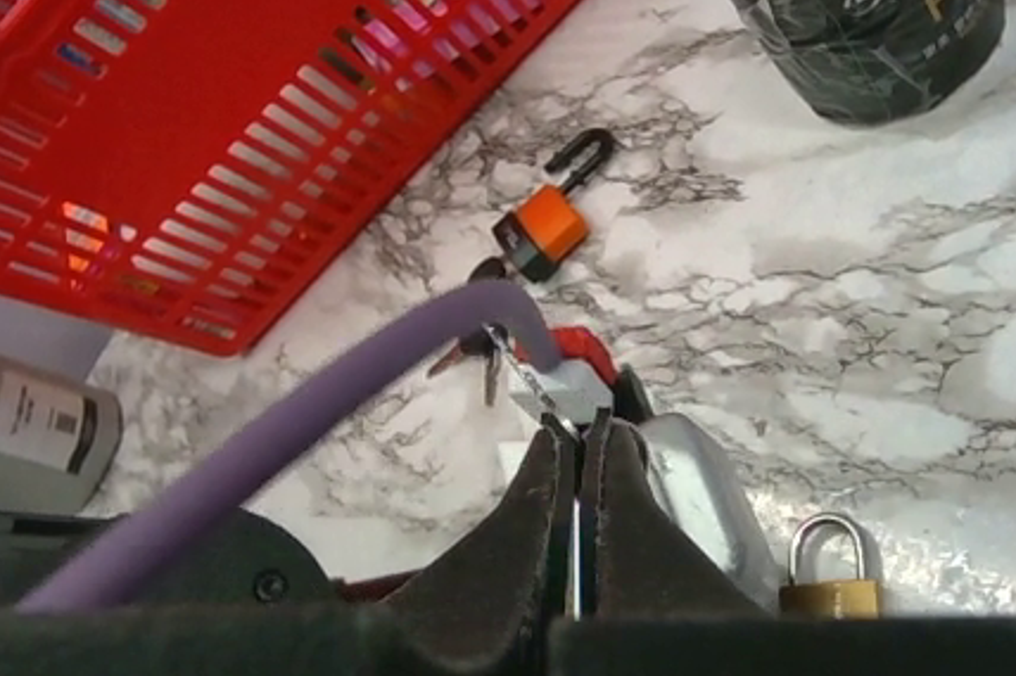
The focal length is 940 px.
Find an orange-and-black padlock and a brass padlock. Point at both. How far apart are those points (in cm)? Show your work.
Orange-and-black padlock: at (544, 228), depth ~ 48.6 cm
Brass padlock: at (841, 596), depth ~ 33.0 cm
Difference in the image plane ~ 18.8 cm
Depth difference = 48.6 - 33.0 = 15.6 cm
Distance = sqrt(difference in the image plane**2 + depth difference**2) = sqrt(18.8**2 + 15.6**2) = 24.4 cm
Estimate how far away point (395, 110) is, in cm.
56.8
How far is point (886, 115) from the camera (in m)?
0.409
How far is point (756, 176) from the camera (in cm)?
44.6
